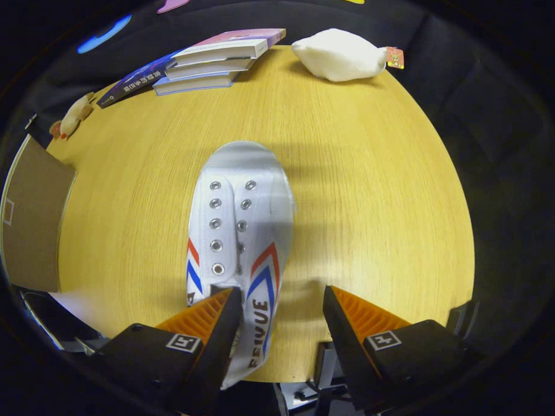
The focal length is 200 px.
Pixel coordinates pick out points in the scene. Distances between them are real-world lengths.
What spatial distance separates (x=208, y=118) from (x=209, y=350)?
0.295 m

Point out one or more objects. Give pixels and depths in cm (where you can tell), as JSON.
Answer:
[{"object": "round light-wood table", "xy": [364, 169], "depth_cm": 21.0}, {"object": "brown cardboard storage box", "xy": [34, 224]}]

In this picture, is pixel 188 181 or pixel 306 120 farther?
pixel 306 120

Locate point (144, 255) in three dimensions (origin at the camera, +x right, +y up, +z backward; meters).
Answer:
(-0.149, -0.059, -0.179)

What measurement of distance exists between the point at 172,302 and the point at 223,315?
0.101m

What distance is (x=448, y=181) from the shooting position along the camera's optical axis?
0.205 metres

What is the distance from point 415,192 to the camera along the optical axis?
0.653ft

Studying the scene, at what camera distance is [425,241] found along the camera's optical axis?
177mm

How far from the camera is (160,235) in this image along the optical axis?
0.187m

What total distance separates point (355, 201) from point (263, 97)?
22.3cm

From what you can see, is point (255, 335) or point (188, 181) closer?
point (255, 335)

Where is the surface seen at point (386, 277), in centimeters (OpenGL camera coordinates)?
(10.9, -7.9, -16.6)

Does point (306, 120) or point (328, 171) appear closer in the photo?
point (328, 171)

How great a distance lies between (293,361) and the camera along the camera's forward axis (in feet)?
0.447

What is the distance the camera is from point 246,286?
13.2 cm

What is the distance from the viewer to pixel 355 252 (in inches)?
6.95

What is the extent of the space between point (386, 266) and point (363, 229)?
5.2cm

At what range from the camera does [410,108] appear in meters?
0.258
